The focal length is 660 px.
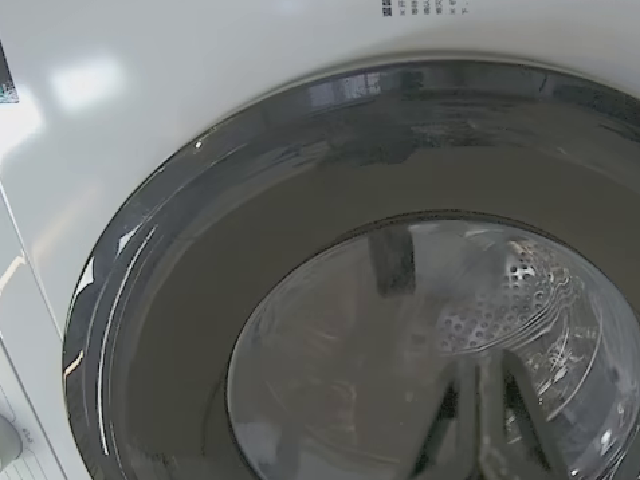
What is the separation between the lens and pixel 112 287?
419 mm

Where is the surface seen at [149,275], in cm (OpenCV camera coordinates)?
(-9.6, 2.2, 41.5)

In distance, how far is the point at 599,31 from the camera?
38.0cm

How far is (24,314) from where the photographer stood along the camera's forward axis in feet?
1.66

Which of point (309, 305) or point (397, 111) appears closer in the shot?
point (397, 111)

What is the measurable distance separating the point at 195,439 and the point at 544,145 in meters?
0.31

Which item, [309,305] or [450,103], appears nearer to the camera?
[450,103]

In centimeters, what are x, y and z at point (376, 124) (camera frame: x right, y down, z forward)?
(3.1, -6.3, 37.1)

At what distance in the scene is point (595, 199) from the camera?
371 mm

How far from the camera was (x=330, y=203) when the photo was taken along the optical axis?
0.39 m

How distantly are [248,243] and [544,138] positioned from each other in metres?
0.18

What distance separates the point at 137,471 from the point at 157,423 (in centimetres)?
4.7

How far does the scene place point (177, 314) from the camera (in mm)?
430

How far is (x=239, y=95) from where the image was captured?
1.362ft

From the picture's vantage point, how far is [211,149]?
0.39m

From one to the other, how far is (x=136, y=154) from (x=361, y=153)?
5.66 inches

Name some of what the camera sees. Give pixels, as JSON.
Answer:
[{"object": "door glass", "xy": [368, 355]}]
